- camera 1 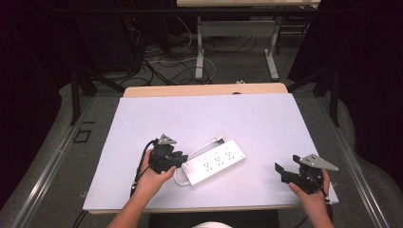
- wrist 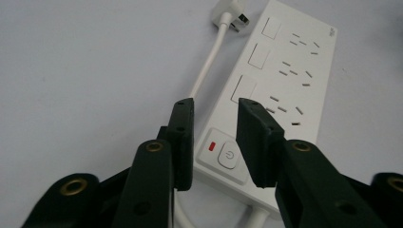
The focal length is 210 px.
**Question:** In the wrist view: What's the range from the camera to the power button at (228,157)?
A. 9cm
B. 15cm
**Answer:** B

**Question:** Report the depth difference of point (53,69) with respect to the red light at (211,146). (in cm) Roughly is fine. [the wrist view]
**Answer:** 3cm

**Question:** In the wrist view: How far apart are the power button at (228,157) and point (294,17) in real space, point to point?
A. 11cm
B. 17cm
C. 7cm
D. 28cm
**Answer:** B

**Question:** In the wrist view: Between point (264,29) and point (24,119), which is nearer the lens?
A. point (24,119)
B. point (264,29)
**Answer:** A

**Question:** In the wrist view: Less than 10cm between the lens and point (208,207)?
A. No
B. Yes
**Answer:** A

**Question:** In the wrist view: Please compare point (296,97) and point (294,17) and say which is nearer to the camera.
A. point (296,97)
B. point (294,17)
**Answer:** A

